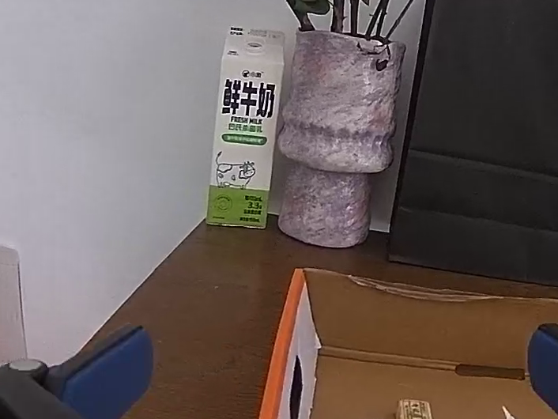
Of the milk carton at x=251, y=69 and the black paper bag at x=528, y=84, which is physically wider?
the black paper bag
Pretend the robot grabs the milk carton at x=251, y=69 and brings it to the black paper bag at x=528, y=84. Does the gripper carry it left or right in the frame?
right
